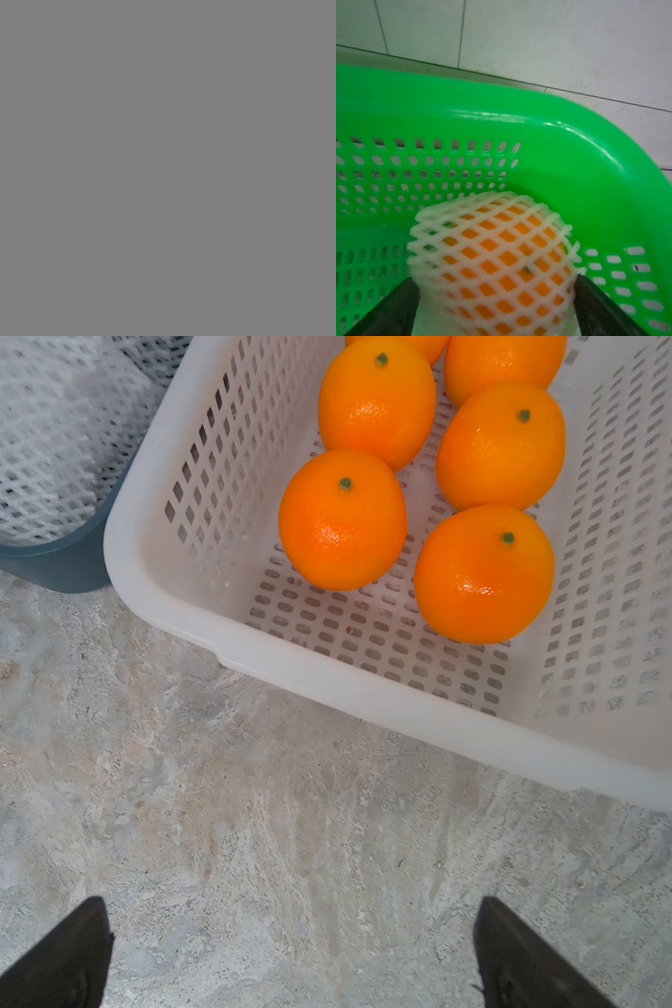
In the gripper's forward direction, the gap from the tips to the white basket at (474, 734) measures 2.7 in.
The lateral offset of the white basket at (474, 734) from the gripper fingertips is 2.8 in to the right.
